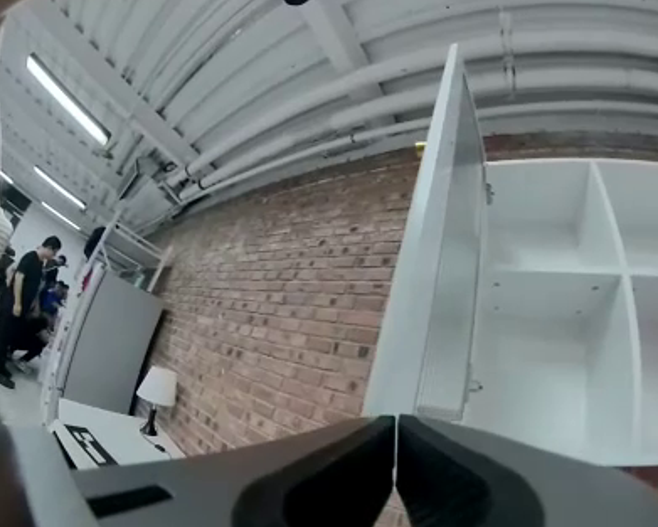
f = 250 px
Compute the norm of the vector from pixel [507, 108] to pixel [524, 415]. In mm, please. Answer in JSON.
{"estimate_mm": 1195}
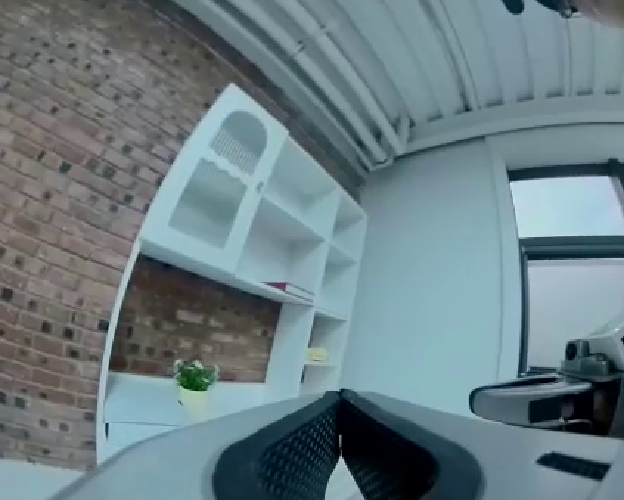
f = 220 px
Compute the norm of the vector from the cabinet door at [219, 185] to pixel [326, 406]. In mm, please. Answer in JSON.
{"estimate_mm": 824}
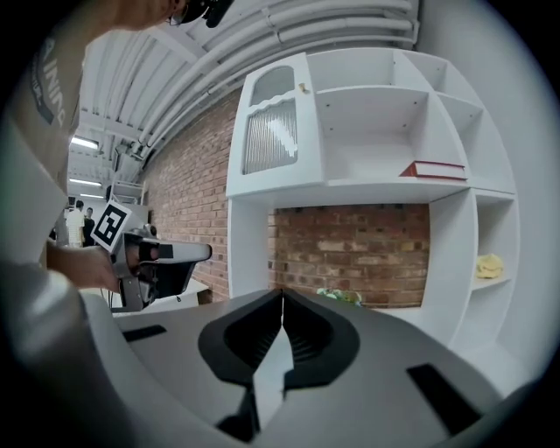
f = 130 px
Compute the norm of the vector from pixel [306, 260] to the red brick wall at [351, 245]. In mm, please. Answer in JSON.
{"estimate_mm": 213}
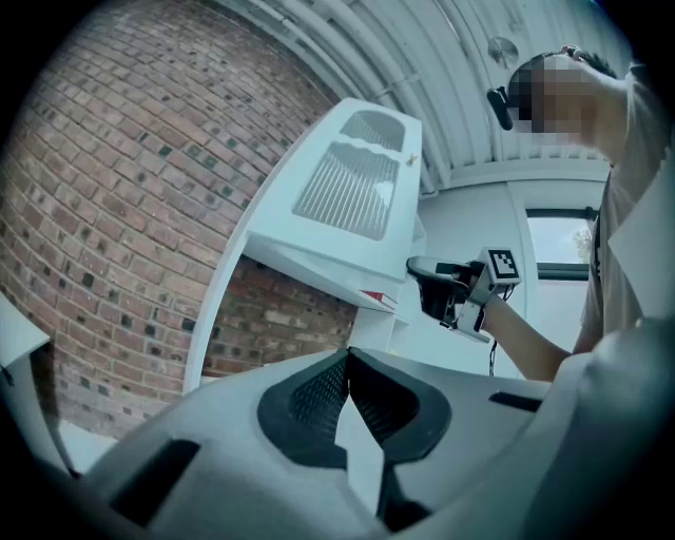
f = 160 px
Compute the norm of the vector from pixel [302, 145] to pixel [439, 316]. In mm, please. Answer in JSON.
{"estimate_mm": 475}
